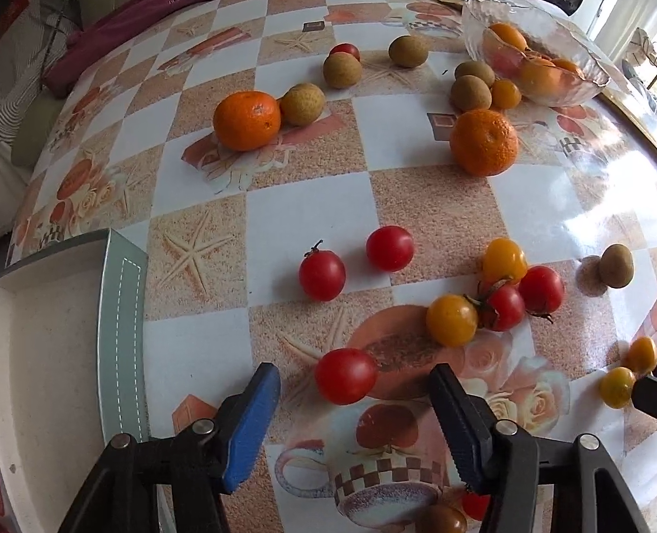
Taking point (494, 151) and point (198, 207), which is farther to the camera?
point (198, 207)

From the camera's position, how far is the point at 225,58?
0.684 ft

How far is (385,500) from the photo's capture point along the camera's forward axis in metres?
0.099

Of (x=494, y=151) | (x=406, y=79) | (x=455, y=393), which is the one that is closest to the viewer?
(x=455, y=393)

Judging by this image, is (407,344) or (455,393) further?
(407,344)

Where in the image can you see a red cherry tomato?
(344, 375)

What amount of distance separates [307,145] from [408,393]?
13.9cm

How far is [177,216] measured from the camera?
15.6 centimetres

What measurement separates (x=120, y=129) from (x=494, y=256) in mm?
294

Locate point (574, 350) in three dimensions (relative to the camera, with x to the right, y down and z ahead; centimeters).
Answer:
(12.4, 4.0, 10.8)

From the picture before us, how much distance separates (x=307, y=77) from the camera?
0.183m

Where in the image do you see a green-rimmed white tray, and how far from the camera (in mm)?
(122, 309), 120 mm

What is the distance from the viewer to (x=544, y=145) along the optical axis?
14.9 cm

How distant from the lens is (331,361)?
0.105m

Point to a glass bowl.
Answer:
(578, 86)

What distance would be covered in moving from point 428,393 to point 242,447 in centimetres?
7.7

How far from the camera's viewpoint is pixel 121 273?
0.401 feet

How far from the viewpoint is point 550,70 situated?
0.413 ft

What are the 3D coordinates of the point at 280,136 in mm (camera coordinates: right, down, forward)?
(-30, -78, 166)
